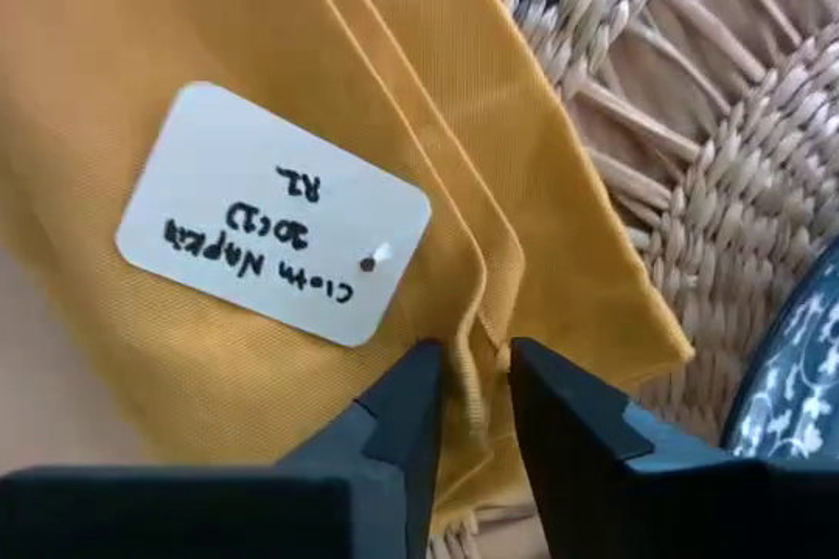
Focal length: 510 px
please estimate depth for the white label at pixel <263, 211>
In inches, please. 4.1
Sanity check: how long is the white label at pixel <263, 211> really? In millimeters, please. 56
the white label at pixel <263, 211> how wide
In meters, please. 0.039
